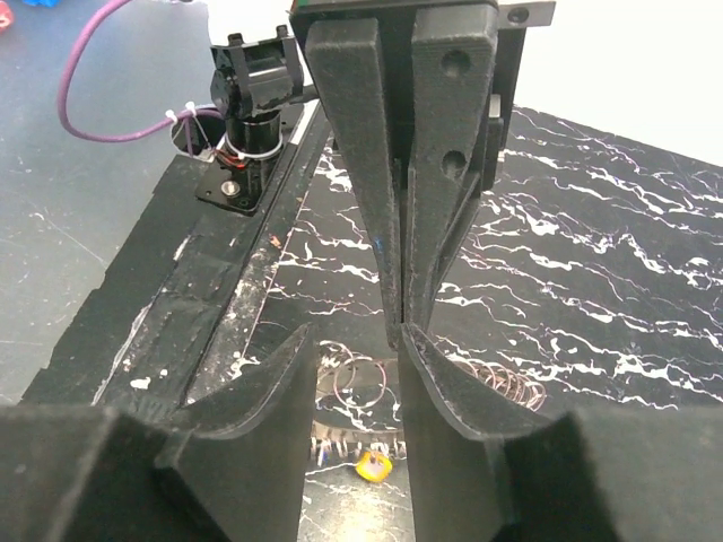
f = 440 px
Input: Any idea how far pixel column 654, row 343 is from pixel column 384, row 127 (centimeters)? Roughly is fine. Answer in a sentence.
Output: That's roughly 49 cm.
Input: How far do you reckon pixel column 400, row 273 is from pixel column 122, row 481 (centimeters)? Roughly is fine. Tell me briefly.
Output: roughly 14 cm
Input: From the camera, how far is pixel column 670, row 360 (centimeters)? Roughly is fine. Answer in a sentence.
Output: I'd estimate 48 cm.
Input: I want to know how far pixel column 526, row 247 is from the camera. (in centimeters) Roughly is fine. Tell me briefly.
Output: 53 cm.
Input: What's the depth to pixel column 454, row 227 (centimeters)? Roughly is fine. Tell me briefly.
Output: Somewhere near 17 cm.
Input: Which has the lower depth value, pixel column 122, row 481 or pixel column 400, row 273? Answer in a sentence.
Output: Pixel column 122, row 481 is closer to the camera.
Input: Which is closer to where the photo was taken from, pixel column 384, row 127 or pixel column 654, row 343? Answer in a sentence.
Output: Pixel column 384, row 127 is in front.
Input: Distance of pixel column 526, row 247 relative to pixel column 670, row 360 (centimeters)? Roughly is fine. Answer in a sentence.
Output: I get 20 cm.
